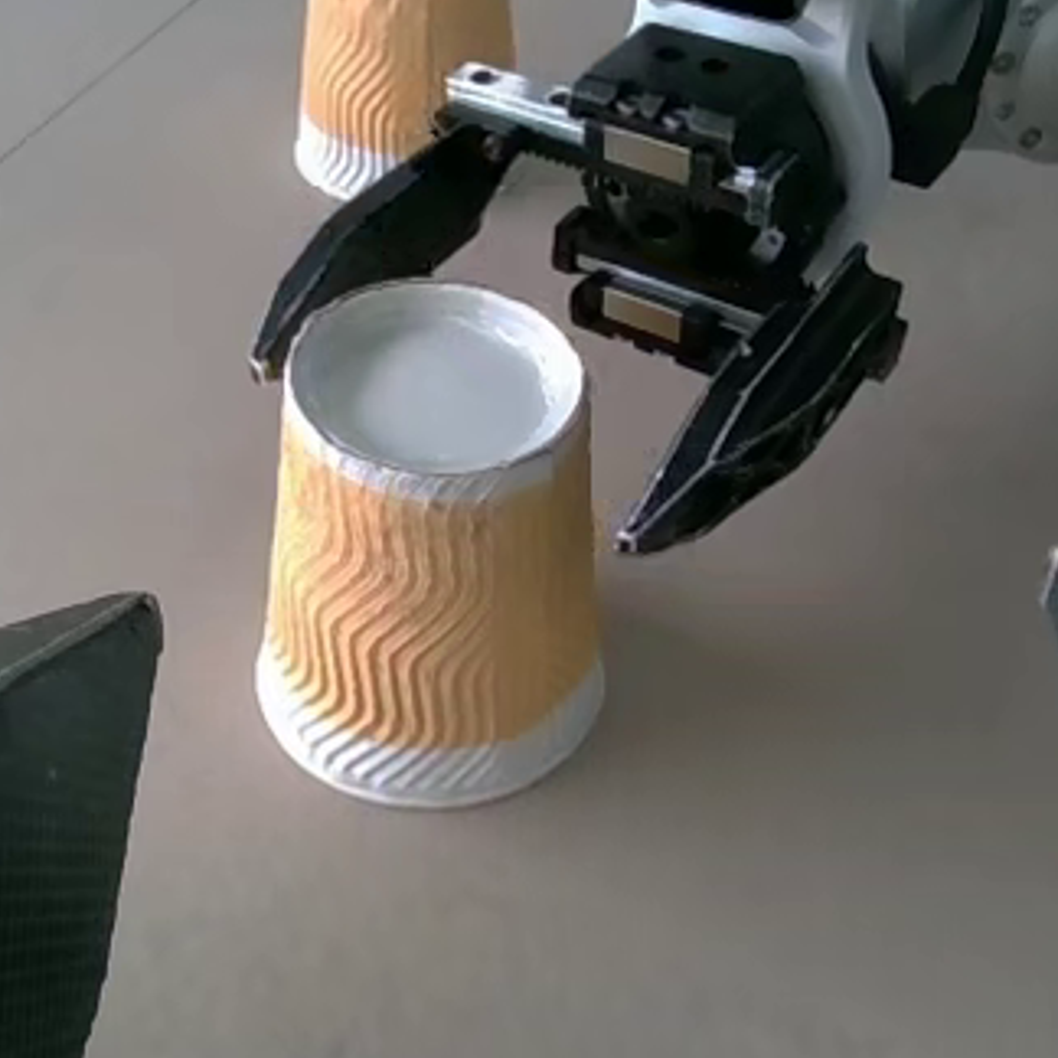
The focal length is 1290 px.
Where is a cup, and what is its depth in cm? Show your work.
Pixel: (432, 657)
Endpoints: (431, 282), (431, 804)
Apparent size = 804 − 282 = 522 px
Actual size ≈ 10.5 cm
Distance = focal length × actual size ÷ apparent size = 1290 × 10.5 ÷ 522 = 25.9 cm
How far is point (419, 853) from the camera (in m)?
0.261
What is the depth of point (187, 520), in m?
0.319
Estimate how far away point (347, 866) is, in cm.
25.9
